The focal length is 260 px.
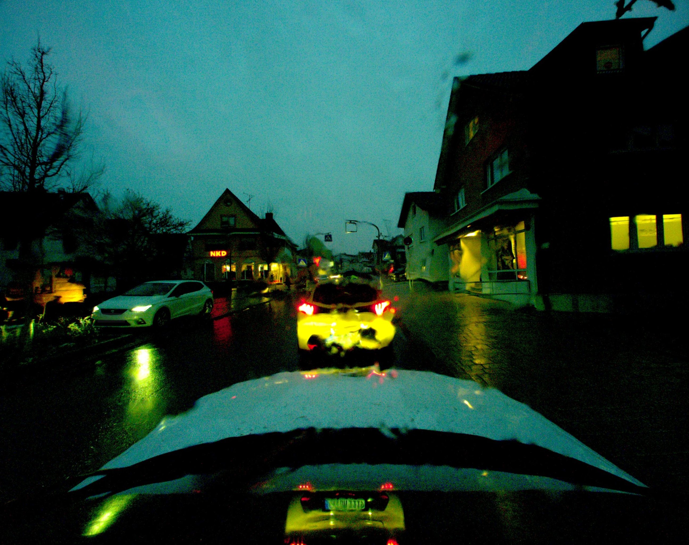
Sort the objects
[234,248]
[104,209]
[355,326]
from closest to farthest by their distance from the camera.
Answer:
[355,326], [104,209], [234,248]

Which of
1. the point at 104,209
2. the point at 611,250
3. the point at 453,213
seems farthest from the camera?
the point at 453,213

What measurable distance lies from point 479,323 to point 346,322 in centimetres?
413

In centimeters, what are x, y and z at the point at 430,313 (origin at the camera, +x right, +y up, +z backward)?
(270, -140, -855)

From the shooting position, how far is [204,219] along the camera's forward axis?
34.1 metres

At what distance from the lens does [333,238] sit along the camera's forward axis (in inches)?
1128

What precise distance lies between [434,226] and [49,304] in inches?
860

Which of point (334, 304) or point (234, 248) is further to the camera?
point (234, 248)

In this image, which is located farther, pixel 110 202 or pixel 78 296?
pixel 78 296

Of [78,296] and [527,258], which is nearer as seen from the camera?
[527,258]

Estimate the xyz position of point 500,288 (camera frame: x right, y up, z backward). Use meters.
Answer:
(6.17, -0.70, -10.52)

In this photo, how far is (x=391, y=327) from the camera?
4.50 metres

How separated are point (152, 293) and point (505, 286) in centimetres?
1301

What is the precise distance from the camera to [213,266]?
3377cm

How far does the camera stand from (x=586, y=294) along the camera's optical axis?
822cm

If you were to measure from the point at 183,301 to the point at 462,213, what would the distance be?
1388cm

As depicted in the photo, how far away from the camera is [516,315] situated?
7.36m

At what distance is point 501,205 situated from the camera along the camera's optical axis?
8.31 m

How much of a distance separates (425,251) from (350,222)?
6962mm

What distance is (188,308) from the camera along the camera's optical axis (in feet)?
29.8

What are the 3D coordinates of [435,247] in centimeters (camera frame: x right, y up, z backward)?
(704, 191, -2115)

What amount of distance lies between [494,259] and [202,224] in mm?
34809

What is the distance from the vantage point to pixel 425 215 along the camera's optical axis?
22.2 metres
